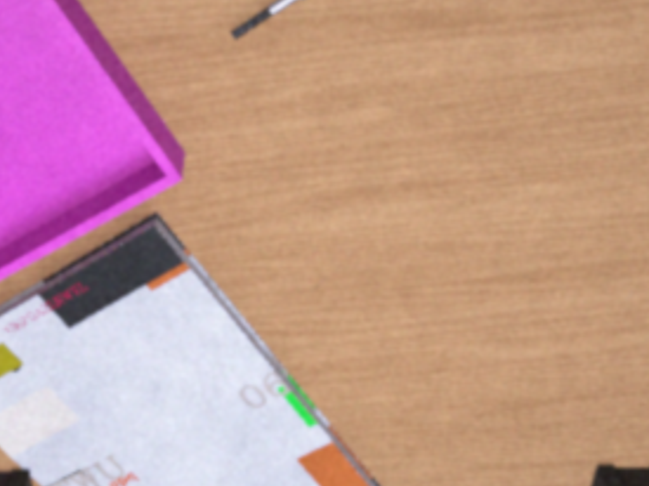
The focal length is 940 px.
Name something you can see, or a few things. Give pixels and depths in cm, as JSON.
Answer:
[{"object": "bolt", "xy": [272, 8], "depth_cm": 32.6}, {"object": "book", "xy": [154, 416], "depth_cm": 40.7}]

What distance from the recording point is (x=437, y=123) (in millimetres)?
359

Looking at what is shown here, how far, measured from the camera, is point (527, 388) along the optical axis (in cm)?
42.9

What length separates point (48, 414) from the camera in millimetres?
402

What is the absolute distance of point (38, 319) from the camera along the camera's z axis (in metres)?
0.377

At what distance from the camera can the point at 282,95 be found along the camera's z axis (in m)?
0.348
